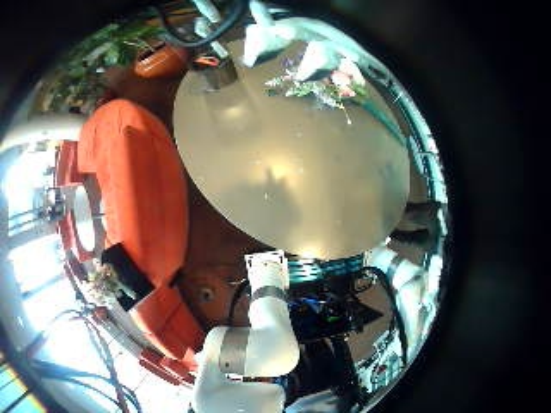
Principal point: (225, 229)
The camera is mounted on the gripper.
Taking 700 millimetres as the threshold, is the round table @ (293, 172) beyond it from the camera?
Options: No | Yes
No
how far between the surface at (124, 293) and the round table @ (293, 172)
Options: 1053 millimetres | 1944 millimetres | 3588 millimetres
1053 millimetres
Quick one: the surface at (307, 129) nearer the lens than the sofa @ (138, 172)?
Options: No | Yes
Yes
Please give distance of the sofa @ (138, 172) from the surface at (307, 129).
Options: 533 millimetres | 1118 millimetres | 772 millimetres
772 millimetres
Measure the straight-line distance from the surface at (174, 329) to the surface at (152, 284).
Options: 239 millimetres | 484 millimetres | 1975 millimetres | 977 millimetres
977 millimetres
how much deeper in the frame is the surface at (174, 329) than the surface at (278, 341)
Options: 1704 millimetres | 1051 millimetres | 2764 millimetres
1051 millimetres
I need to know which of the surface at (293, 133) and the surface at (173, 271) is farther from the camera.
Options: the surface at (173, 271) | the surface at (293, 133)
the surface at (173, 271)
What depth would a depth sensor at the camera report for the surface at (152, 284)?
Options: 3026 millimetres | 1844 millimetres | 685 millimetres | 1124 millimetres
685 millimetres
